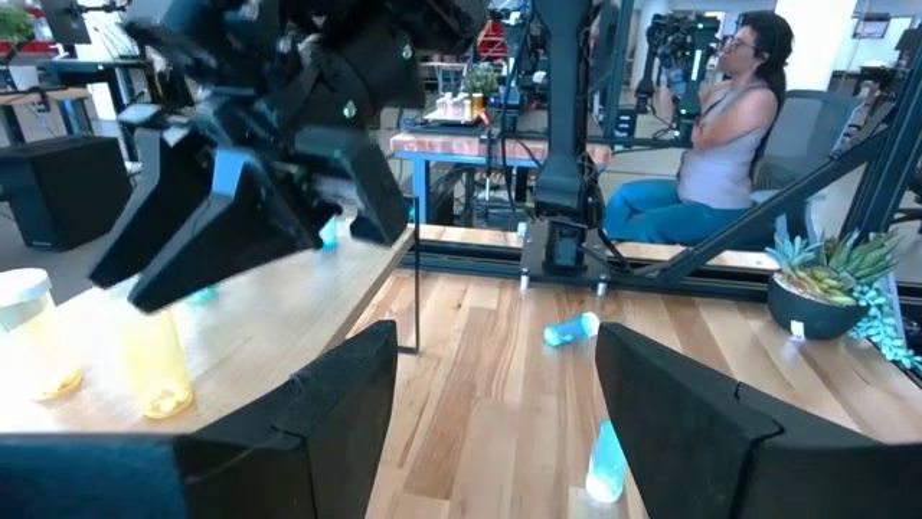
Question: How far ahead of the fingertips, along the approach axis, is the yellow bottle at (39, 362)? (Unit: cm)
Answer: 10.1 centimeters

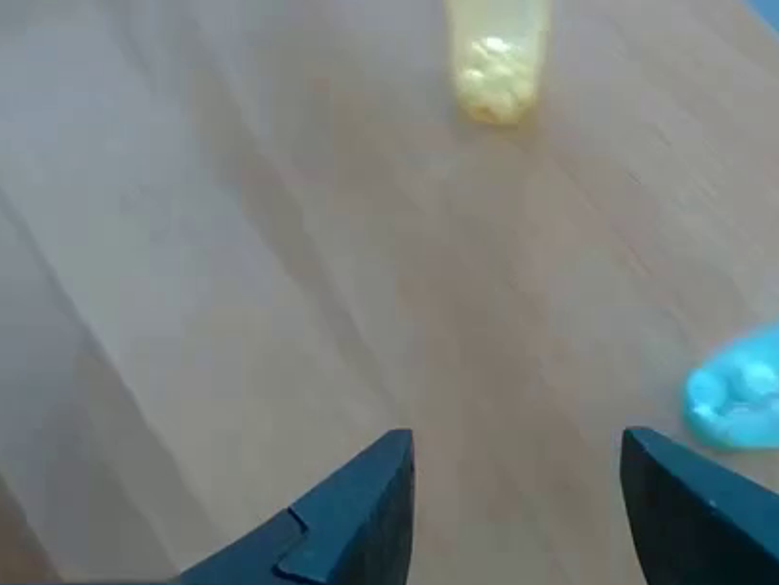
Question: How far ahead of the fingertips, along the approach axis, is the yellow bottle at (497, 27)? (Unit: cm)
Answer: 8.0 centimeters

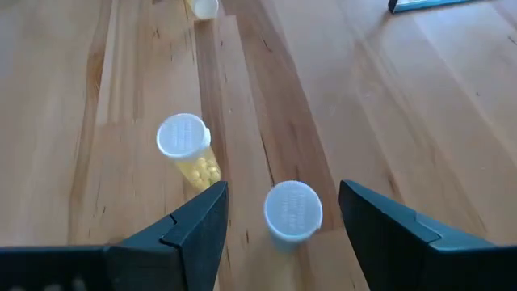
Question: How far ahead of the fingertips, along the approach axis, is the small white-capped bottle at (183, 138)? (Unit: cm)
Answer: 3.2 centimeters

